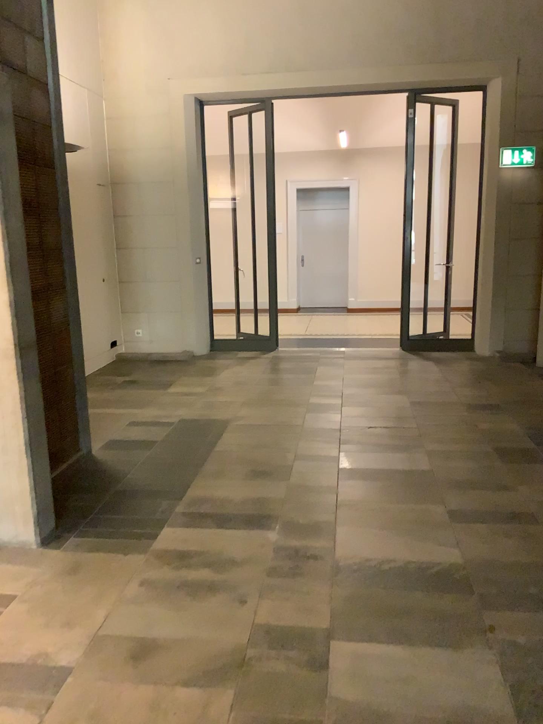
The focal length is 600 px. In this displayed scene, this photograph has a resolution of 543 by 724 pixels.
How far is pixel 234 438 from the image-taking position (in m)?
4.52

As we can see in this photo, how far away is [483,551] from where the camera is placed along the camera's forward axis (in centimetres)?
286

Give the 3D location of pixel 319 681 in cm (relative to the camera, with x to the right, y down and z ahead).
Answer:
(17, 112, 206)

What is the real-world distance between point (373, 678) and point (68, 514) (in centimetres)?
196

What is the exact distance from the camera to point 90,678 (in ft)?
6.92

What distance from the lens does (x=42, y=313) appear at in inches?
150

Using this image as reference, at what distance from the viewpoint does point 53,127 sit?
12.4ft

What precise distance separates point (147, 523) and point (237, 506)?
1.67 ft

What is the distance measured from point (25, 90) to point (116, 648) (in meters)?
3.09

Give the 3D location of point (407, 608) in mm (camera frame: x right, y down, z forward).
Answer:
(555, 1029, 2443)

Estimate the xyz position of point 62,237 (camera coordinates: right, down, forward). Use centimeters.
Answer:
(-134, -75, 389)

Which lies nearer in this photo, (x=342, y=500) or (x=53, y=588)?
(x=53, y=588)

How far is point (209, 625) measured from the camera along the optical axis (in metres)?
2.38

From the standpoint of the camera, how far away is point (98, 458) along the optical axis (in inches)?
164

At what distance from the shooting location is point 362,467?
3910 mm

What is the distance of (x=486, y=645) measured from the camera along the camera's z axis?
2.22 metres

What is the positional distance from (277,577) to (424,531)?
0.84 m

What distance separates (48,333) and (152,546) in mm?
1617

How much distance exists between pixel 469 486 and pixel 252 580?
61.9 inches
